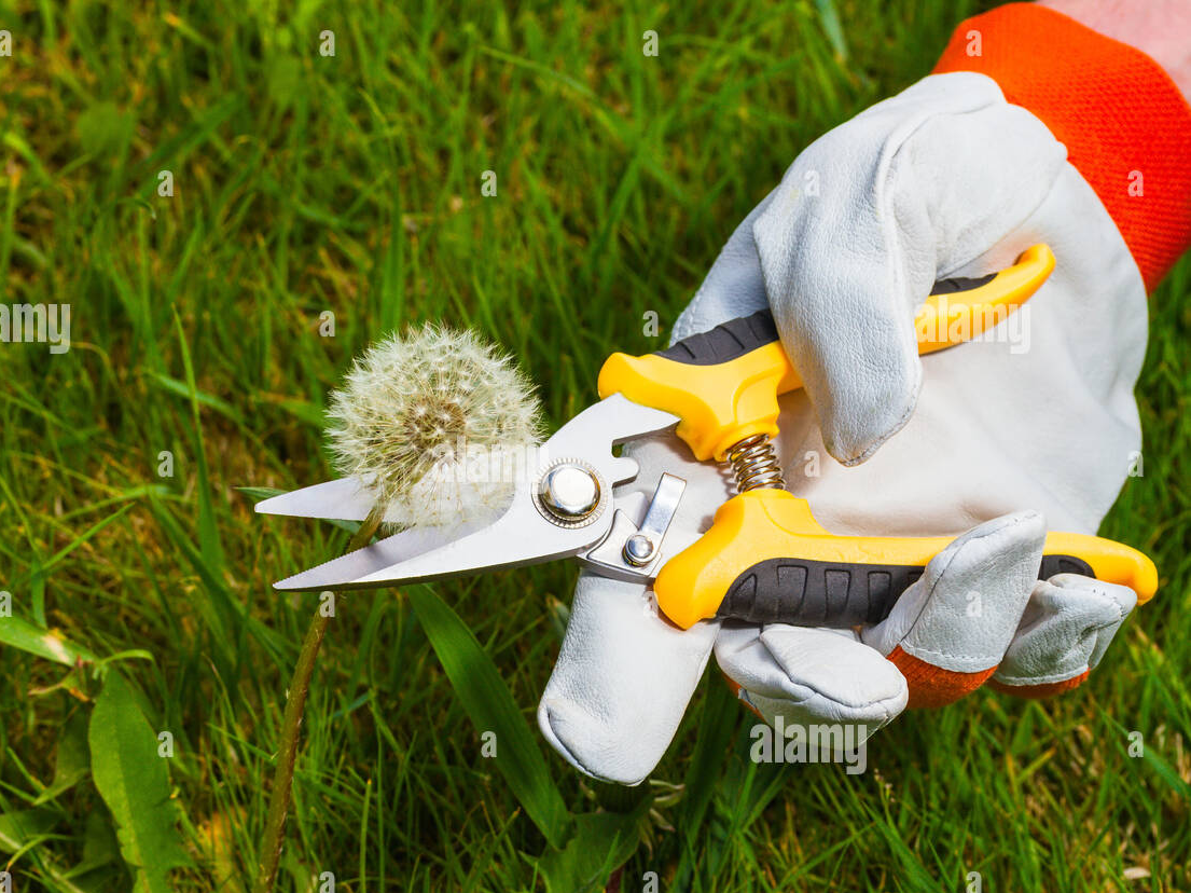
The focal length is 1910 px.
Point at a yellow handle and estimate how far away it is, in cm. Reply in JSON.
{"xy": [835, 569], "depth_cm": 41.2}
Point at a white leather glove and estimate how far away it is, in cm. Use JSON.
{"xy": [859, 397], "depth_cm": 40.5}
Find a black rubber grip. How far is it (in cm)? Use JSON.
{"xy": [836, 589], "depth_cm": 41.1}
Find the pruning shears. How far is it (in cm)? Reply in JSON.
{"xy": [747, 525], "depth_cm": 40.9}
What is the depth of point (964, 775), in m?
0.50
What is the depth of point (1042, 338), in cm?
44.6
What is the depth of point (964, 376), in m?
0.44
